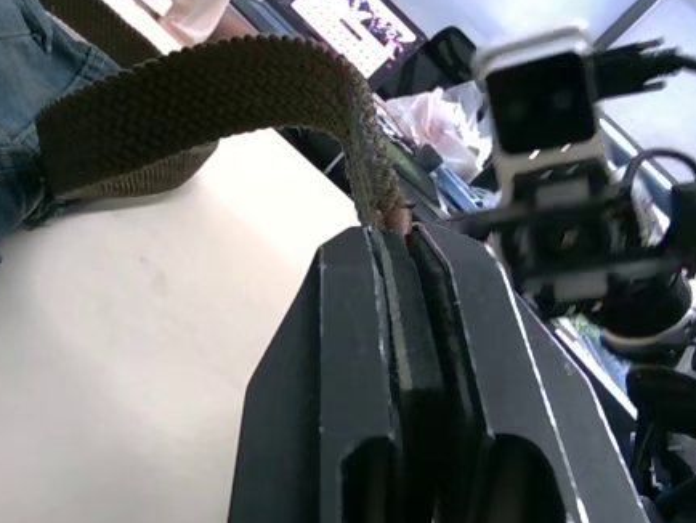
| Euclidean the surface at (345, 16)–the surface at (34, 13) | 1455 mm |
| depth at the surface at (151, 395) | 249 mm |
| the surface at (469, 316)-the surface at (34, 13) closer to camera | the surface at (469, 316) |
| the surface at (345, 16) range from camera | 1686 mm |
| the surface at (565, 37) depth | 248 mm |
